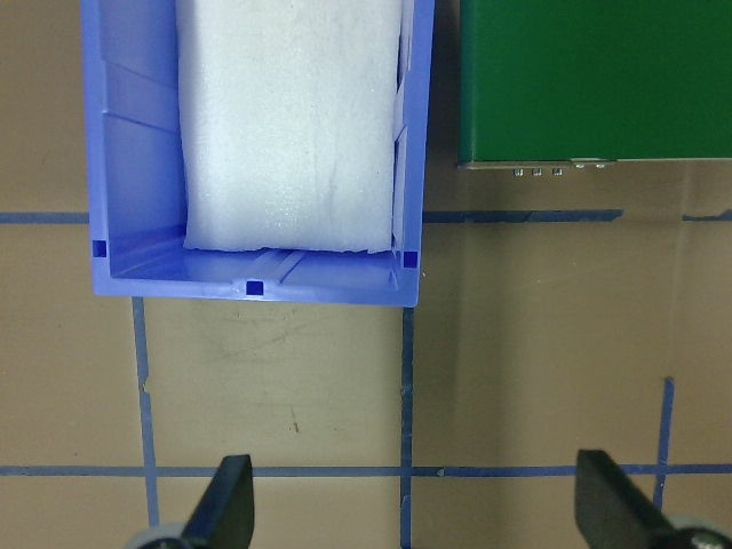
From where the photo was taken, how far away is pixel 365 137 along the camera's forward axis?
413 mm

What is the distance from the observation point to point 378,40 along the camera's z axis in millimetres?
401

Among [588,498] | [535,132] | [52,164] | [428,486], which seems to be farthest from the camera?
[428,486]

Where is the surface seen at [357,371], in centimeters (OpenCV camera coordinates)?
(-1.1, 8.6, 48.1)

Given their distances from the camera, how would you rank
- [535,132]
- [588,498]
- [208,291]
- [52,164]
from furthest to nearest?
1. [52,164]
2. [535,132]
3. [208,291]
4. [588,498]

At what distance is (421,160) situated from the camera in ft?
1.025

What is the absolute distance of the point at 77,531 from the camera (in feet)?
1.668

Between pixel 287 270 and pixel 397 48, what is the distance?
0.621ft

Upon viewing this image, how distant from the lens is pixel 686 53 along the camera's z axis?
14.42 inches

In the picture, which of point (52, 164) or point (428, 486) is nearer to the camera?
point (52, 164)

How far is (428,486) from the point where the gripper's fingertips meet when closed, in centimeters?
37.0

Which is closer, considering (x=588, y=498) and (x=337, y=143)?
(x=588, y=498)

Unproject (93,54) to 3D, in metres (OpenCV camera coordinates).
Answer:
(-0.160, -0.129, 0.306)

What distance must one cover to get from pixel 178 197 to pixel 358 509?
0.328 m

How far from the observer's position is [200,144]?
0.414 m

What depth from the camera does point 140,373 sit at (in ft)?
1.580

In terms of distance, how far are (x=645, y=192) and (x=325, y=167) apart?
27.4 centimetres

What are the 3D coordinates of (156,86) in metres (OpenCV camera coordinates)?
(-0.151, -0.135, 0.377)

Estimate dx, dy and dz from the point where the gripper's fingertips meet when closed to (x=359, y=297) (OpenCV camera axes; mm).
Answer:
(-18, -44, 167)

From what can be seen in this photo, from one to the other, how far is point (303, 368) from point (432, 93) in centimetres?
26.4

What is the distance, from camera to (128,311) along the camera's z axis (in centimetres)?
47.2

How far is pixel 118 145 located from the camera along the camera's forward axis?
331 mm

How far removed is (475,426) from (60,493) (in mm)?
398

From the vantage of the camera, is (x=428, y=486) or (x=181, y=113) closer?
(x=181, y=113)

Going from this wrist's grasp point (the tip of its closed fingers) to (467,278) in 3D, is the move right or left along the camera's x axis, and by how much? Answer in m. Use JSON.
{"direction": "right", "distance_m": 0.074}

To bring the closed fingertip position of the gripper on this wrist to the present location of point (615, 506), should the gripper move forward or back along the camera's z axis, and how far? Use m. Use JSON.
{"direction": "back", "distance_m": 0.040}

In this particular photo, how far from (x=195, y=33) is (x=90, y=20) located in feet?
0.354
